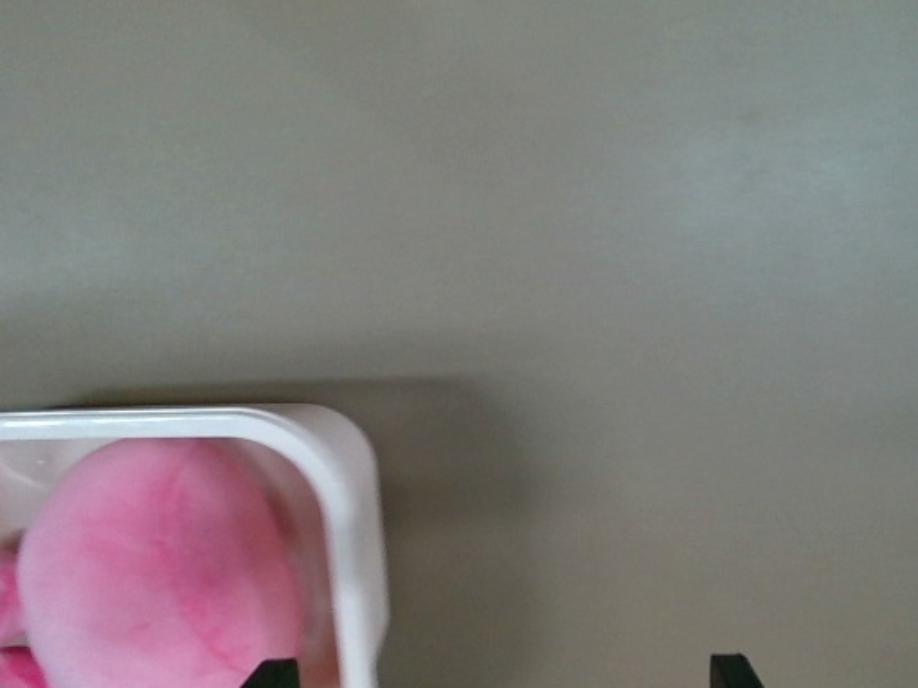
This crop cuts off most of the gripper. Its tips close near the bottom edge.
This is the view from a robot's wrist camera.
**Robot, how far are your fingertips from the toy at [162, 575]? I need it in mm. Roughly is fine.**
281

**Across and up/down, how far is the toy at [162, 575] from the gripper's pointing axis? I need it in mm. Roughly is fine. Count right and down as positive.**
(-193, 48)

